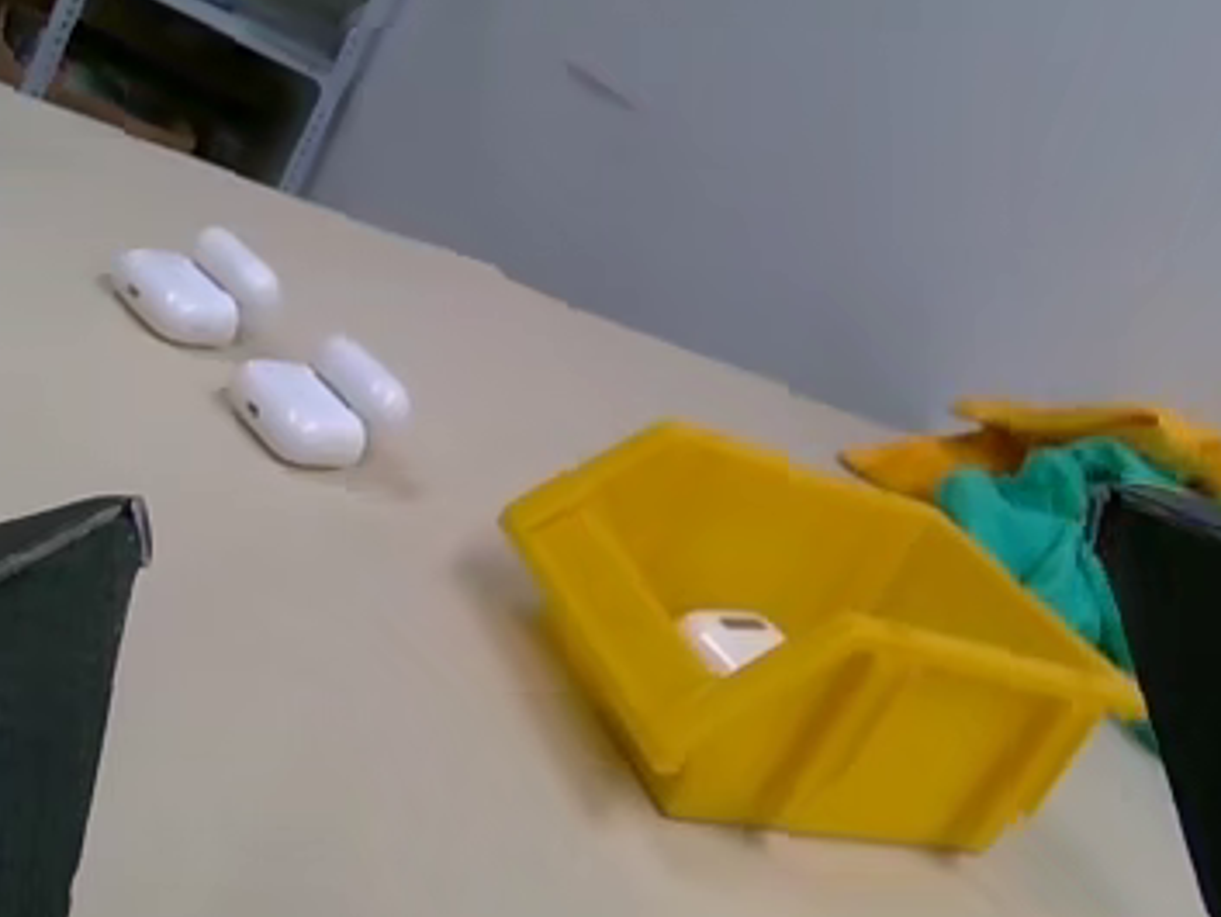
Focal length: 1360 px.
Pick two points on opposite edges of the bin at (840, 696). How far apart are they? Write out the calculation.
Physical size: about 18.9 cm
Opposite edges: (578, 465), (998, 836)
Size in the image = sqrt((998 - 578)^2 + (836 - 465)^2) = 560 px
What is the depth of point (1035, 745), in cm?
44.0
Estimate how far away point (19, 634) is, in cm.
7.8
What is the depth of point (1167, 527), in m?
0.092
